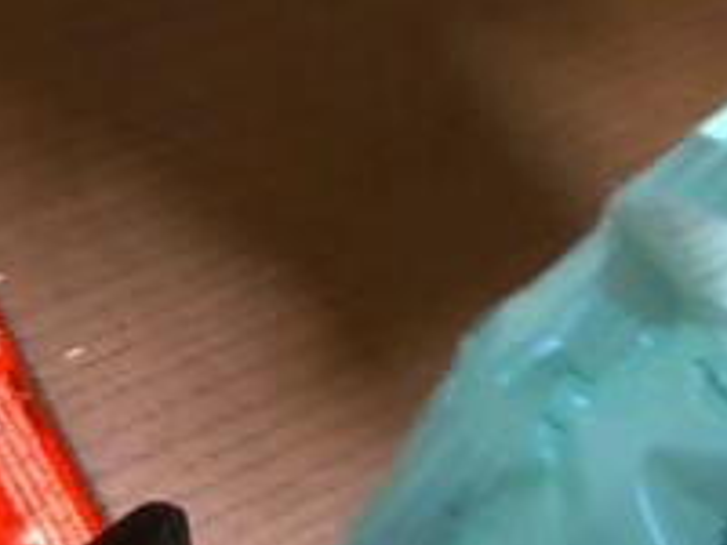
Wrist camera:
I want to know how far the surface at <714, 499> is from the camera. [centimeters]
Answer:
8.9 centimeters
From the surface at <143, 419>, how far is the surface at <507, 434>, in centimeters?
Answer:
12.0 centimeters
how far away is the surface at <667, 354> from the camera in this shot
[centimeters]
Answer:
9.3 centimeters
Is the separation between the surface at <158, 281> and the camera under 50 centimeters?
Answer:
yes
